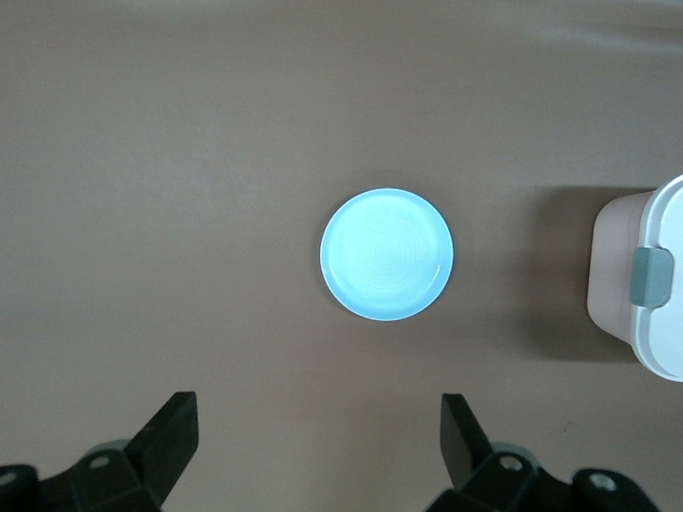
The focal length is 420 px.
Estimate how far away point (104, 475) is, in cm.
9.9
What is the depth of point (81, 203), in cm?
58.6
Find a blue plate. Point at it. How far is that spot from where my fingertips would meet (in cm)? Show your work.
Where the fingertips would meet: at (318, 416), depth ~ 16.4 cm
Blue plate: at (385, 255), depth ~ 59.4 cm
Ahead = object depth - fingertip depth = 59.4 - 16.4 = 43.0 cm
Right of the fingertips ~ 6.9 cm
Down from the fingertips ~ -7.0 cm
Distance = sqrt(ahead**2 + right**2 + down**2) = sqrt(43.0**2 + 6.9**2 + (-7.0)**2) = 44.1 cm
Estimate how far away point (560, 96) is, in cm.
58.0
